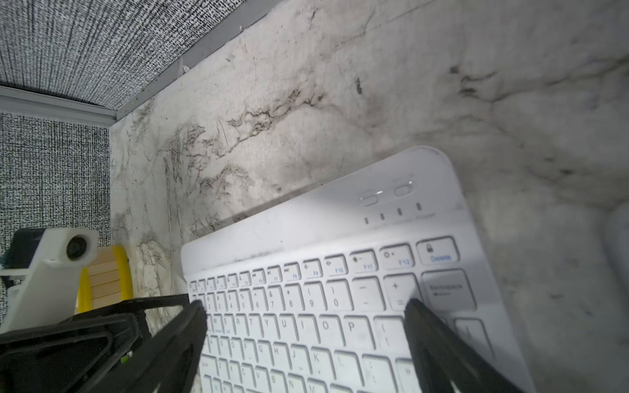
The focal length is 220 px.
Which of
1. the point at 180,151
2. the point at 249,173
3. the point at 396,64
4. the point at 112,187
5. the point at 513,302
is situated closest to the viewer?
the point at 513,302

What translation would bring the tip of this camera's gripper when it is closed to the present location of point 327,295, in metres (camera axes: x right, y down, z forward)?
(0.009, -0.003, 0.013)

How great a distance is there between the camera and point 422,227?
0.08 metres

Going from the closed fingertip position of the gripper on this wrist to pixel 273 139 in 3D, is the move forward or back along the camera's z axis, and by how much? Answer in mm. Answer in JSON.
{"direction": "forward", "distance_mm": 47}

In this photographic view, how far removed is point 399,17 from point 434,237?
8.5cm

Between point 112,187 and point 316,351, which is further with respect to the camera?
point 112,187

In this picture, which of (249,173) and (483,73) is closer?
(483,73)

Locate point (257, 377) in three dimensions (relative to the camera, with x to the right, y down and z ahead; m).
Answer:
(-0.032, 0.110, 0.140)

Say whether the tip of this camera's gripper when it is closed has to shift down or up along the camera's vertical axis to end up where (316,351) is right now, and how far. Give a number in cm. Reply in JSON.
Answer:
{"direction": "down", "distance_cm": 2.5}

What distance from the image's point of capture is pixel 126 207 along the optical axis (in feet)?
1.15

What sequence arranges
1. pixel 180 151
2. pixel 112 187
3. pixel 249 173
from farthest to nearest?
pixel 112 187
pixel 180 151
pixel 249 173

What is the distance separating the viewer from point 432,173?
3.20 inches

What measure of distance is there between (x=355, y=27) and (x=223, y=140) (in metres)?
0.12

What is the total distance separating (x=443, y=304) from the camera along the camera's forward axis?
0.08 meters

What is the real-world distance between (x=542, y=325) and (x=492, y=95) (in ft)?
0.23

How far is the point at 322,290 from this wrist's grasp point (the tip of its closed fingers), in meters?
0.02

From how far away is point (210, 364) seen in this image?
0.576 feet

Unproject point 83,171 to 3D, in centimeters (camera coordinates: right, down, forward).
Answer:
(-48.9, -4.1, 47.9)

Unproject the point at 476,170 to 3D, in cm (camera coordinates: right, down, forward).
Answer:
(5.9, -0.7, 7.7)

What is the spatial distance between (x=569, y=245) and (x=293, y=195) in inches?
4.31

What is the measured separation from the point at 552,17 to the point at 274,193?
0.13 m

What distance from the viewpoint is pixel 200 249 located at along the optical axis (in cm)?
19.2

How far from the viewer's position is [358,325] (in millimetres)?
98

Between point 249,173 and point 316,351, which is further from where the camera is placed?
point 249,173

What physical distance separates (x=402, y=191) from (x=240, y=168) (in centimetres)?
11.8

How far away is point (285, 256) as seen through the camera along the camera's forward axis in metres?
0.13

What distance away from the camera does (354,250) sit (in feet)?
0.33
